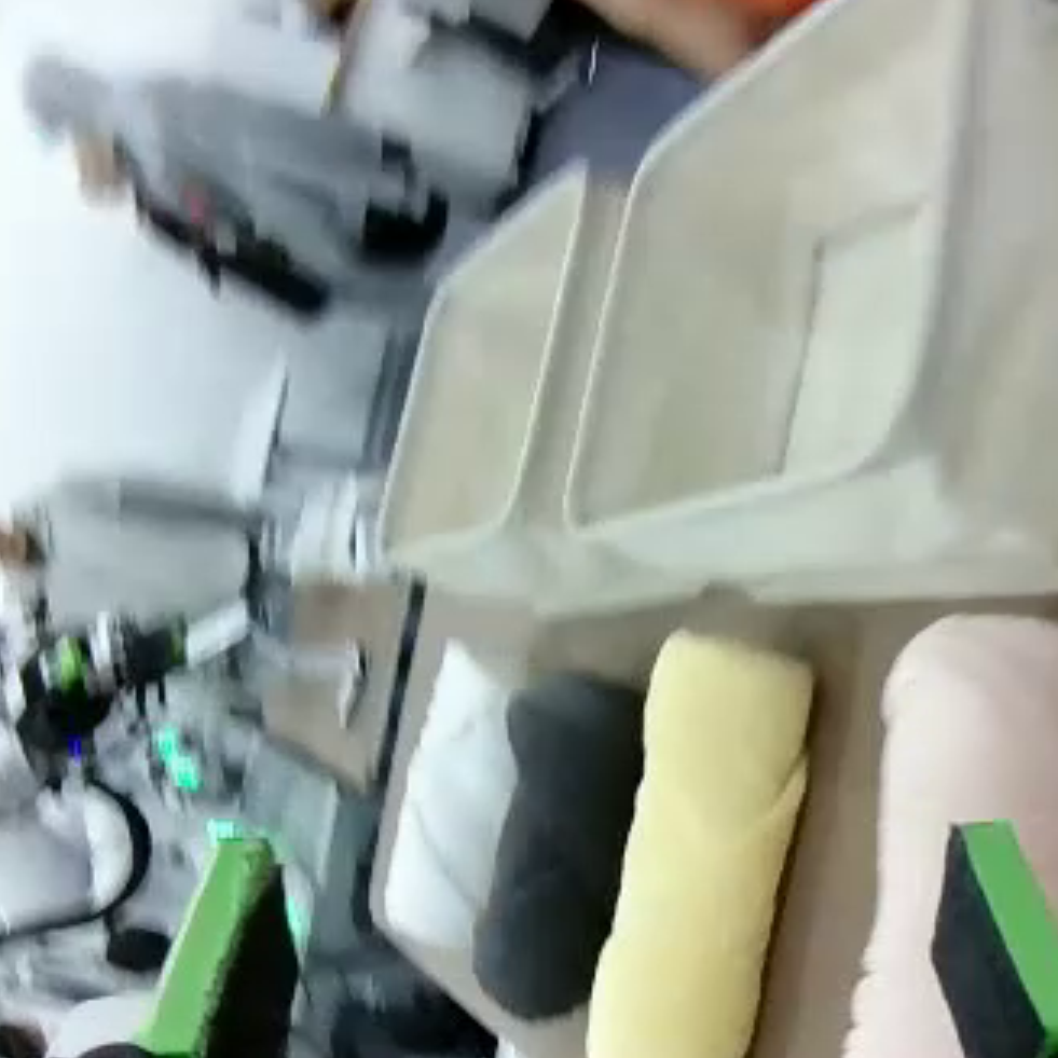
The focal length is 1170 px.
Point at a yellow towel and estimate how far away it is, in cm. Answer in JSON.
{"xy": [729, 703], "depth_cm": 52.7}
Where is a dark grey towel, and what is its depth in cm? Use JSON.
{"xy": [577, 729], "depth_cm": 66.2}
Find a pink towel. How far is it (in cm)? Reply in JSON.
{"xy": [994, 697], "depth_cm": 37.1}
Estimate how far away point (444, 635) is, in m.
1.105
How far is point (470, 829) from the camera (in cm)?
80.5
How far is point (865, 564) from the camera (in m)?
0.452
